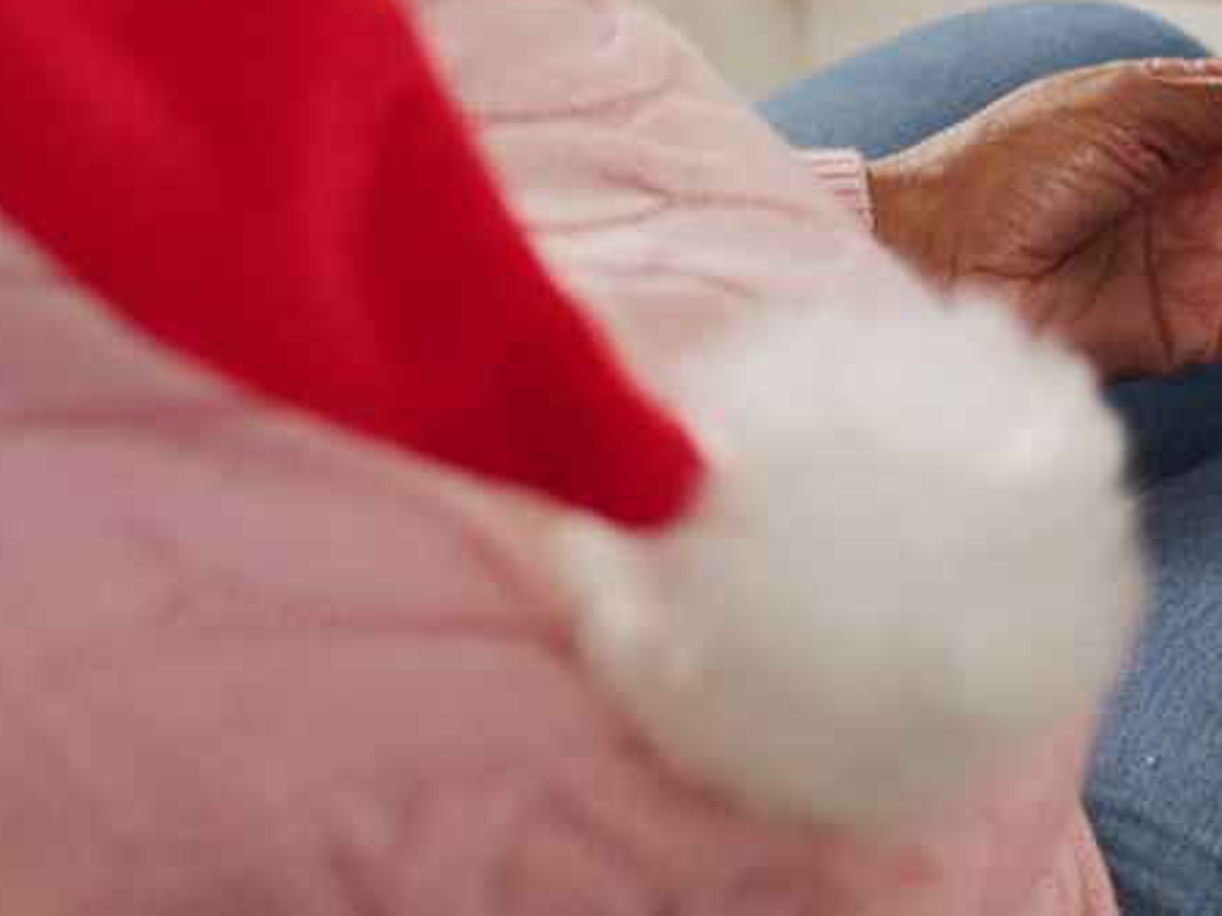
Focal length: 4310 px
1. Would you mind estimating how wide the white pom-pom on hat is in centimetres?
8.6 cm
